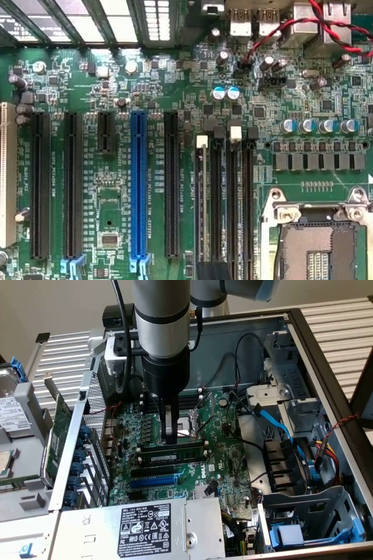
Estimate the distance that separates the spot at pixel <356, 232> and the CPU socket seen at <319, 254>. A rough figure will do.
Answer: 0.03m
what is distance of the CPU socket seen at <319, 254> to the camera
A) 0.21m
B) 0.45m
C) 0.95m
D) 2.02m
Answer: A
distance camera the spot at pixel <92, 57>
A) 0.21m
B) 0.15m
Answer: A
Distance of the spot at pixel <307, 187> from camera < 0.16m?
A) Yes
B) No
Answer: B
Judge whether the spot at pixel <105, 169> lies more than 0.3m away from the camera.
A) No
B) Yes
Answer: A
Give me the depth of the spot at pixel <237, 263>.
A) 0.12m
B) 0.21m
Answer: B
